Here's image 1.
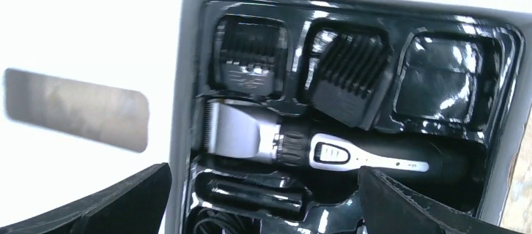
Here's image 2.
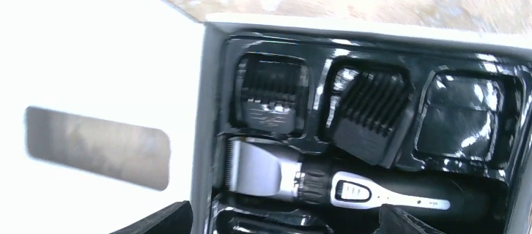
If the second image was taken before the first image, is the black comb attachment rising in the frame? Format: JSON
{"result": "yes"}

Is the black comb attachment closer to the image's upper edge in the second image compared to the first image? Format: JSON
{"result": "no"}

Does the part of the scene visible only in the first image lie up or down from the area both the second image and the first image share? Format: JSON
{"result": "down"}

